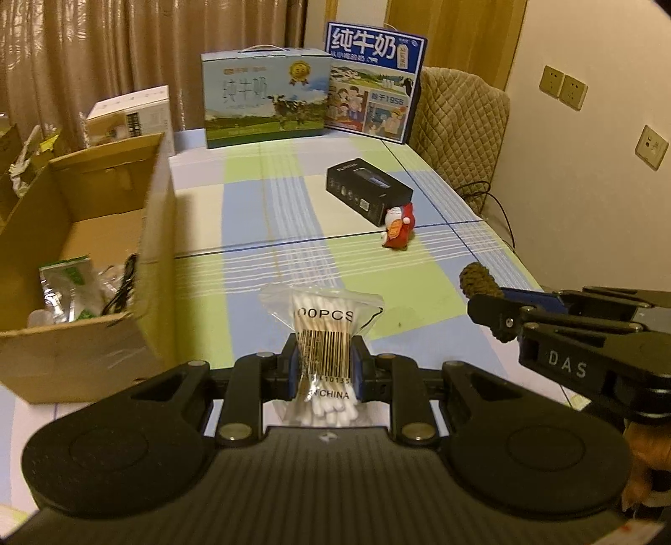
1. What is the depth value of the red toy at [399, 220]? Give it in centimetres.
43.0 centimetres
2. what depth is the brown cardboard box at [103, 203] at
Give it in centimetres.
41.2 centimetres
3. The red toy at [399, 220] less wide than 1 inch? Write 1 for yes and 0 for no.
0
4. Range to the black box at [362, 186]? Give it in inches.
18.7 inches
